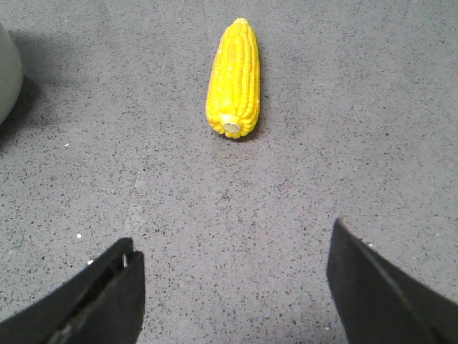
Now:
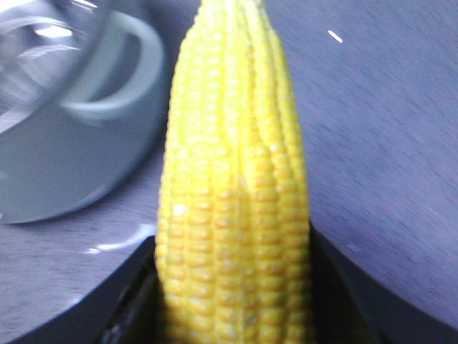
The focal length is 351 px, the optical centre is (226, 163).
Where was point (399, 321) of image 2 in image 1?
on the gripper
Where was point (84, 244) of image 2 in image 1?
out of view
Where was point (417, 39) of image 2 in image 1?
[213, 20]
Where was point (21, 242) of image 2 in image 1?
out of view
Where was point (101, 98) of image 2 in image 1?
out of view
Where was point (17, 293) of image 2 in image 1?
out of view
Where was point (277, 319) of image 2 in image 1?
moved
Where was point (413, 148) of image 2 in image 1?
hidden
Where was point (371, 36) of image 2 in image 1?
[181, 25]
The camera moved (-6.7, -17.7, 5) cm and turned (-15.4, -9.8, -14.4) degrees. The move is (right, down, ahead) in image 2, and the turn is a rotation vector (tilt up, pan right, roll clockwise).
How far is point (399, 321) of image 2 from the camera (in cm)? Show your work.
Match in image 1: it moves with the camera, so can't triangulate
Depth ≈ 6.7 cm
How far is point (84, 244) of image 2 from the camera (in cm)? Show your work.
Match in image 1: out of view, so can't triangulate
Depth ≈ 30.3 cm
